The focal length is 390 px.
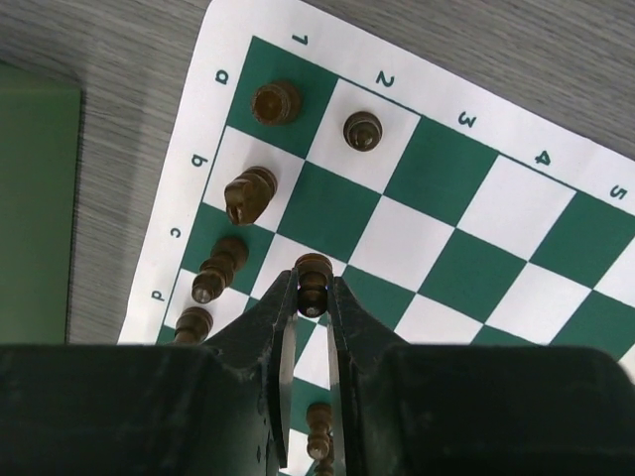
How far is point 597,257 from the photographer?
0.175 metres

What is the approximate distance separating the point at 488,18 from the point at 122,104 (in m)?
0.152

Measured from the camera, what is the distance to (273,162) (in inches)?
6.65

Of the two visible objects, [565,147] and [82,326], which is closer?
[565,147]

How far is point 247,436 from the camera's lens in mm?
60

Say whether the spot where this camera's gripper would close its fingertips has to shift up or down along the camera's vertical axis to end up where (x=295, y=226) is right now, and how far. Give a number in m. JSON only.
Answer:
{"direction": "up", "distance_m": 0.023}

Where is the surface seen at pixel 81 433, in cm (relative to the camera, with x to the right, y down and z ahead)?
(-1.9, 1.5, 3.0)

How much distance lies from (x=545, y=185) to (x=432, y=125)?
0.056m

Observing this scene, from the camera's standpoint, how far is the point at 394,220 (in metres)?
0.175

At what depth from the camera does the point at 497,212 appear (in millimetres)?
171

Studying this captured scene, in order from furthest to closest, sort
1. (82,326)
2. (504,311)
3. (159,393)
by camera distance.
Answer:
1. (82,326)
2. (504,311)
3. (159,393)

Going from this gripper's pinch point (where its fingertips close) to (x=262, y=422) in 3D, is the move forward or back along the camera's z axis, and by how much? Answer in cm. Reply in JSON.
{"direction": "back", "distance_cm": 8.9}

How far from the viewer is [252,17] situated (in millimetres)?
149

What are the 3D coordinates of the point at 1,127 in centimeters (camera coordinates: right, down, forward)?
(-10.4, -3.6, 12.7)

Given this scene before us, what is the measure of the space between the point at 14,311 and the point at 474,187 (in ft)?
0.666

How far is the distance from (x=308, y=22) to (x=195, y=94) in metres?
0.054

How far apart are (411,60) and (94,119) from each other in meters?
0.136

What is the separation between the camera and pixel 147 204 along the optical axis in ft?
0.595

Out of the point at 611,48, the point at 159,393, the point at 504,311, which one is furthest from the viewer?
the point at 504,311

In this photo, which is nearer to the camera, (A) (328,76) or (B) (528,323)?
(A) (328,76)

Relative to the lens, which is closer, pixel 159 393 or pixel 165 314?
pixel 159 393

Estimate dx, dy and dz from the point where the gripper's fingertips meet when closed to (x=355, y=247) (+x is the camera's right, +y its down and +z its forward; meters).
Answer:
(0.020, -0.013, 0.032)

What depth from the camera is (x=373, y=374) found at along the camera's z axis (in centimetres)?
4.4

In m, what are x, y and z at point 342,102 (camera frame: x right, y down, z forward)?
(0.010, -0.055, 0.158)

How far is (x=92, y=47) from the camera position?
15.7 centimetres

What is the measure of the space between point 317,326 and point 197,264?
68mm

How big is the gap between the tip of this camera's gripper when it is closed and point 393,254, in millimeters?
50
